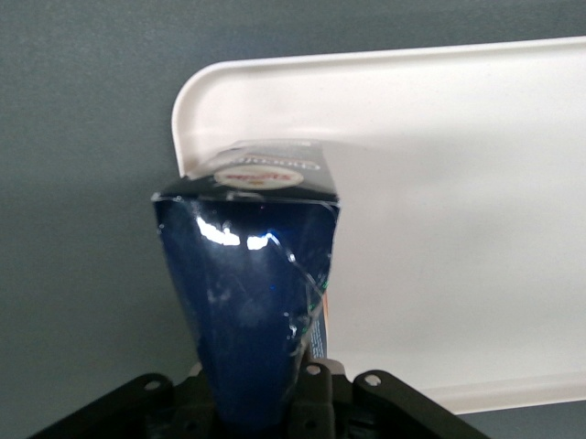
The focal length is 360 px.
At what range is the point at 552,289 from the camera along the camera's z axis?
0.859ft

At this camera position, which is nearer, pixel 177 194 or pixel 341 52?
pixel 177 194

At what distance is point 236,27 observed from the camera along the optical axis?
0.19 m

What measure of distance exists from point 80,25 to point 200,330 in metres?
0.18

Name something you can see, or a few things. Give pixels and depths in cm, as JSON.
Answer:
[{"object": "pale cream tray", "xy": [458, 229], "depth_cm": 23.7}, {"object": "cookie box", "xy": [246, 301], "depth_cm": 7.9}]

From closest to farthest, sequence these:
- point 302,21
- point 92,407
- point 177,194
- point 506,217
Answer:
point 177,194
point 92,407
point 302,21
point 506,217

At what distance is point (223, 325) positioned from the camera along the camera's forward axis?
0.264 ft

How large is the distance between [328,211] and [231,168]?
0.156 ft

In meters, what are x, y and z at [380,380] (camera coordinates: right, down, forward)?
(0.026, 0.047, 0.107)

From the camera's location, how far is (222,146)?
7.98 inches

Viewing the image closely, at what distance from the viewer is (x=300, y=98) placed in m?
0.20

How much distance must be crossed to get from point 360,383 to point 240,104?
0.15 metres

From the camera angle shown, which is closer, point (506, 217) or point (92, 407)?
point (92, 407)

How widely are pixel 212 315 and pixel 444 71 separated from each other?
192 mm

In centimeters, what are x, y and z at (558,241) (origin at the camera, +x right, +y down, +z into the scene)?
(18.4, 1.2, 24.7)

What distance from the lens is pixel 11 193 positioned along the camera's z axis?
0.21 meters

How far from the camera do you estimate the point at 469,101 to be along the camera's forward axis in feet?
0.68

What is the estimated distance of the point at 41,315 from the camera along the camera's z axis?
0.24 metres
